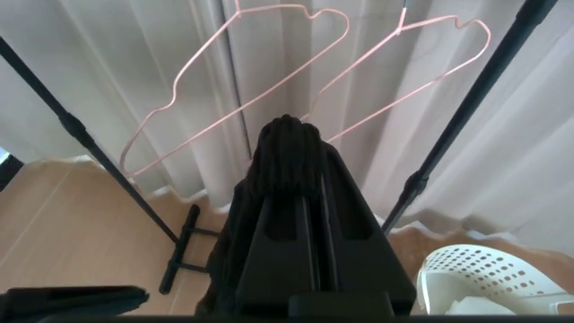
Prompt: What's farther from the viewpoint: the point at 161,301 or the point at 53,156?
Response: The point at 53,156.

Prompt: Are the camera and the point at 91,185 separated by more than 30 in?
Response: Yes.

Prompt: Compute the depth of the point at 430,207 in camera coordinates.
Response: 46.6 in.

